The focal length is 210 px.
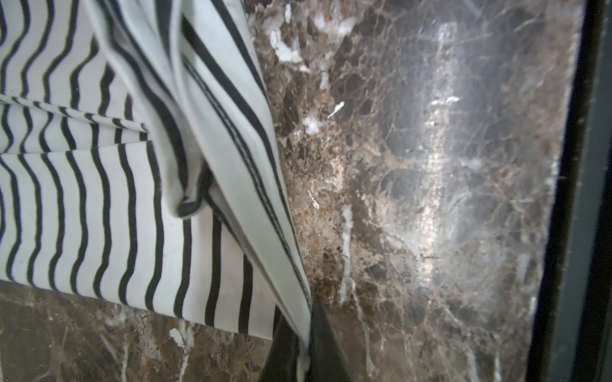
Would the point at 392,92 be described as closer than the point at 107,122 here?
Yes

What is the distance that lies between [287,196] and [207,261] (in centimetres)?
5.7

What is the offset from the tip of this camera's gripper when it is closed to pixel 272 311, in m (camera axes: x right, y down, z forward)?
(-0.016, 0.009, 0.018)

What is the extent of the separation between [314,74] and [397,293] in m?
0.107

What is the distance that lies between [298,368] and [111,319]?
14.8 cm

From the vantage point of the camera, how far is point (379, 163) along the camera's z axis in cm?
10.1

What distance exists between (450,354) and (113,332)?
0.200 metres

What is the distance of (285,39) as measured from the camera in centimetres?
10.5

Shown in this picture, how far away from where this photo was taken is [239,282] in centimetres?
11.5

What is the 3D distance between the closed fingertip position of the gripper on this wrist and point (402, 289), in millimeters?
49

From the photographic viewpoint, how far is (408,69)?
0.095 m

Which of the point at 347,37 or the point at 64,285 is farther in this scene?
the point at 64,285

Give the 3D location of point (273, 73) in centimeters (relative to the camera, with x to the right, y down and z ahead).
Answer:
(-1.5, -5.5, 10.7)

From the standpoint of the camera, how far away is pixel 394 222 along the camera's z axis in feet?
0.333

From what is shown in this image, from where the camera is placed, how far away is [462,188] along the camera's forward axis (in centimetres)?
9.5

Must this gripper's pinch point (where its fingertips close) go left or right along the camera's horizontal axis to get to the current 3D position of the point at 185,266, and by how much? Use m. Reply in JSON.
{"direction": "left", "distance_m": 0.067}

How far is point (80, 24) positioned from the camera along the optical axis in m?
0.121

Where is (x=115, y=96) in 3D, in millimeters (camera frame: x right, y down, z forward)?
(-102, -48, 116)

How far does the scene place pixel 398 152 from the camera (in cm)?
9.9

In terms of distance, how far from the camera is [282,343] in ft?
0.228

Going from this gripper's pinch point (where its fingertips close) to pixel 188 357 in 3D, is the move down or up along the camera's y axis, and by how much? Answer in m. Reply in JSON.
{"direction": "down", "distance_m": 0.045}

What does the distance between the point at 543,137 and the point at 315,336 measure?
117mm

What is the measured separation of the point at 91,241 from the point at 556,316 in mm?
242

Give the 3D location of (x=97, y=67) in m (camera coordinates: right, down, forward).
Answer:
(-0.114, -0.063, 0.118)
